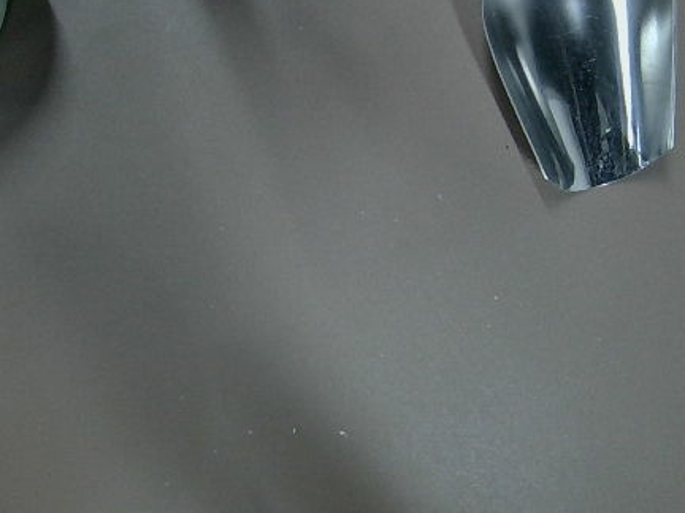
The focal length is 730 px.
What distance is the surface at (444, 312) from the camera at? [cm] 40.6 cm.
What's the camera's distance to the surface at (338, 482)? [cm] 41.4 cm.
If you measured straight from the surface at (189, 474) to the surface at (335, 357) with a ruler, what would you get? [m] 0.104 m.
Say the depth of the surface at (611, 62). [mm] 367 mm.
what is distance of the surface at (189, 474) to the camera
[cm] 41.3 cm.
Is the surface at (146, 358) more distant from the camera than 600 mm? No.
